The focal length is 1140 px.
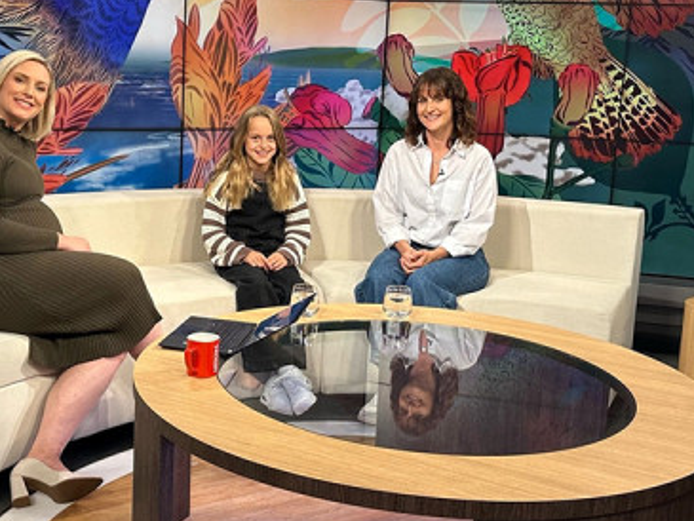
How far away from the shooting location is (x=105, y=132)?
637 centimetres

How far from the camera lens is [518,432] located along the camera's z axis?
8.55 feet

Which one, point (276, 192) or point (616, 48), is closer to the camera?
point (276, 192)

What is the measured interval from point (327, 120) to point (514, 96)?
1.13 m

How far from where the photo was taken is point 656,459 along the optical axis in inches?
95.2

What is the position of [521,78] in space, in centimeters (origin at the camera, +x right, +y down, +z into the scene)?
(99, -103, 658)

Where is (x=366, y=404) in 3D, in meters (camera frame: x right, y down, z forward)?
(0.05, 0.35, 2.76)

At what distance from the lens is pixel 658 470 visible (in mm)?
2353

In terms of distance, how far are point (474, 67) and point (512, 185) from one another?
0.72 metres

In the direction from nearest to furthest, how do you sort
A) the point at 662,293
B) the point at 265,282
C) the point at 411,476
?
the point at 411,476 → the point at 265,282 → the point at 662,293

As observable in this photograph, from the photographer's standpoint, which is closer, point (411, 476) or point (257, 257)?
point (411, 476)

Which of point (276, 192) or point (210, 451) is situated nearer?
point (210, 451)

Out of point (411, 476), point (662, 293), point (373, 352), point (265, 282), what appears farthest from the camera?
point (662, 293)

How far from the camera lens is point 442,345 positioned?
3308mm

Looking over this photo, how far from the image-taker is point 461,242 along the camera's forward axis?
491 centimetres

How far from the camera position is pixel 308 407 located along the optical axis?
274 cm

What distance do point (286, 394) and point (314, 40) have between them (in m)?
4.31

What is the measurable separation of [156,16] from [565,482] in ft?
15.4

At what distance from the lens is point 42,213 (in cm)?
397

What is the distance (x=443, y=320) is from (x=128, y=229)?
5.81ft

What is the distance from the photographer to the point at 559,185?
660 cm

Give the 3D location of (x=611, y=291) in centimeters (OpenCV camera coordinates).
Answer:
(112, 13, 492)

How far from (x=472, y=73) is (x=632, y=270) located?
1962mm
